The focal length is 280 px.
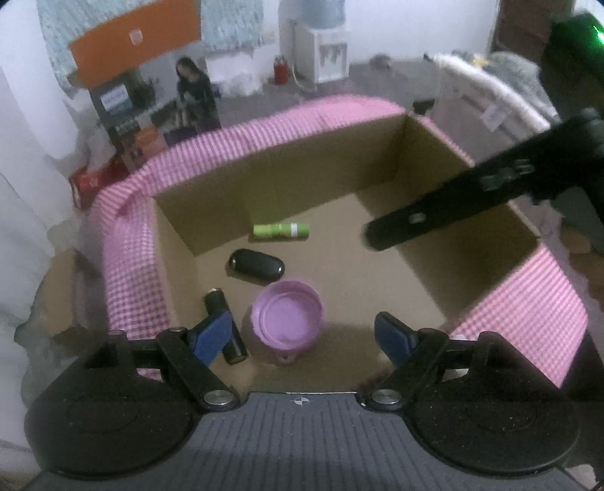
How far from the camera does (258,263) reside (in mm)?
302

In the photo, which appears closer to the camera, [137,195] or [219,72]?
[137,195]

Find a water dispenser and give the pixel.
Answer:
(325, 48)

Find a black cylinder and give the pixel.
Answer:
(216, 302)

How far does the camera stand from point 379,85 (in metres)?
1.484

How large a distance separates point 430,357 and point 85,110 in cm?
181.3

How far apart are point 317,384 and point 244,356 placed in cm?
7.4

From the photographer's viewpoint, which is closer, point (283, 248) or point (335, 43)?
point (283, 248)

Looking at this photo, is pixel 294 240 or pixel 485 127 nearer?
pixel 294 240

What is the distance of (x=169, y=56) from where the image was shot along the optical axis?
2.348 feet

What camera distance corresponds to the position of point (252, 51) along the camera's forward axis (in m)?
1.362

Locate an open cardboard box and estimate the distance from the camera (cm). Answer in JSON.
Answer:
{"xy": [286, 178], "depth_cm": 30.3}

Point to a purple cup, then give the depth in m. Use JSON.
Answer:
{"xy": [286, 316], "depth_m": 0.277}

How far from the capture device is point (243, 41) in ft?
4.214

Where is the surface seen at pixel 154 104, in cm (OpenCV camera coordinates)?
(-53.8, -52.5, 81.9)

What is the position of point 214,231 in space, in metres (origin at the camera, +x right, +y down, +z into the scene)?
(-0.101, -0.022, 0.309)

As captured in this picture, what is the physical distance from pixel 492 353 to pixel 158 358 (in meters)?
0.117

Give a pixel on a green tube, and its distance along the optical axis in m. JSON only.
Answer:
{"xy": [281, 230], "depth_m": 0.327}

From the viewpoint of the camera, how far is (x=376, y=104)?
49.8cm

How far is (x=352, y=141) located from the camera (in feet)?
0.990

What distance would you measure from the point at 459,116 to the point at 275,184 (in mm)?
625

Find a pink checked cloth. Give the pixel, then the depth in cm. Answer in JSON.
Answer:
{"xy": [128, 257], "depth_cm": 31.6}

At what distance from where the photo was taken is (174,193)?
0.809 ft
